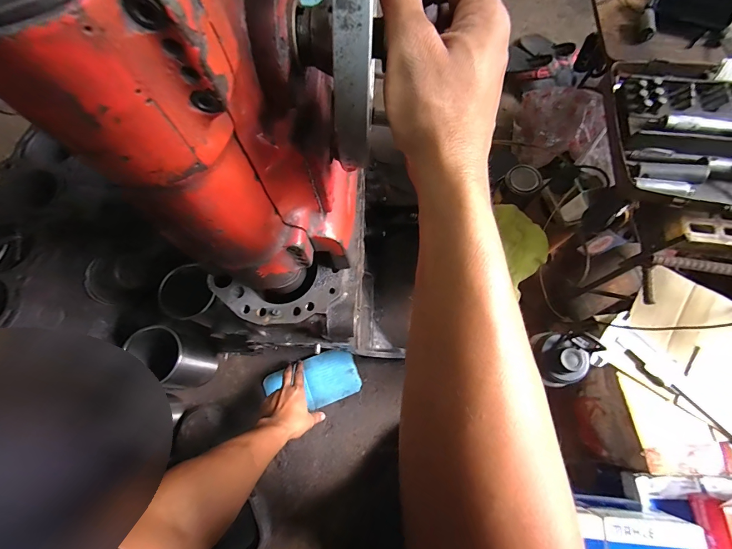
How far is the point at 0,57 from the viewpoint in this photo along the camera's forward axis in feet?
0.385

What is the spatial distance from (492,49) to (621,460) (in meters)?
0.636

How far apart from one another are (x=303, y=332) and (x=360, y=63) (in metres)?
0.387

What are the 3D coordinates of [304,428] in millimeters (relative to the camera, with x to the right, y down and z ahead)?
(-104, 262, 583)

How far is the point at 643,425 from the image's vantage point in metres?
0.505

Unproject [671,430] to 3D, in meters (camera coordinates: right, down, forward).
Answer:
(0.442, 0.226, 0.499)

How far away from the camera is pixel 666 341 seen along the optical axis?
53.4cm

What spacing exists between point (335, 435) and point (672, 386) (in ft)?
1.837

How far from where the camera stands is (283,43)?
20.3cm

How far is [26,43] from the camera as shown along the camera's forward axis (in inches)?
4.40

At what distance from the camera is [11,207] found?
0.559 meters

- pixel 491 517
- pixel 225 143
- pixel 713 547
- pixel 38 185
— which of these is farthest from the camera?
pixel 38 185

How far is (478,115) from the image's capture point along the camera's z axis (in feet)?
0.613

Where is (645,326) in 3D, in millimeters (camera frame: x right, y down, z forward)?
(424, 79, 522)

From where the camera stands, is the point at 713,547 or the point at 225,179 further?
the point at 713,547

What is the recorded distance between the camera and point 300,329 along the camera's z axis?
0.489 m

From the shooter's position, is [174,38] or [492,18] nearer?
[174,38]

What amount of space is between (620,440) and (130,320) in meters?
0.890

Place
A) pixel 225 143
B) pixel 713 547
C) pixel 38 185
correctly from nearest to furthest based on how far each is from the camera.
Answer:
pixel 225 143 → pixel 713 547 → pixel 38 185

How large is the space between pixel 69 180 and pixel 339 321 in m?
0.501

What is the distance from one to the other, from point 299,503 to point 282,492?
0.038m

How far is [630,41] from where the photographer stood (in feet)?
1.649

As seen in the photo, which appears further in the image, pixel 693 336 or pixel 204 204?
pixel 693 336
